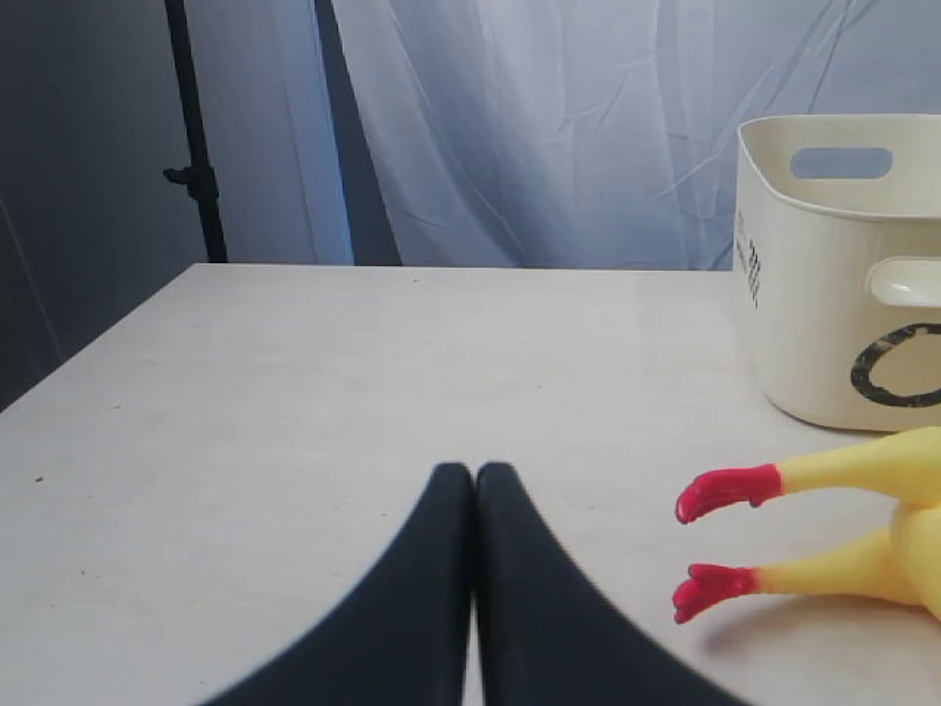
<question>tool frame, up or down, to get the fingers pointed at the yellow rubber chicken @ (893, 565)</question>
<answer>Shift down.</answer>
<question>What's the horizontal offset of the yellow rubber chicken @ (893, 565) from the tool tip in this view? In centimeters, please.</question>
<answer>My estimate is 18.2 centimeters right.</answer>
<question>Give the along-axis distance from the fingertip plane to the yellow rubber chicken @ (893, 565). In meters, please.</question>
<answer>Something like 0.158 meters.</answer>
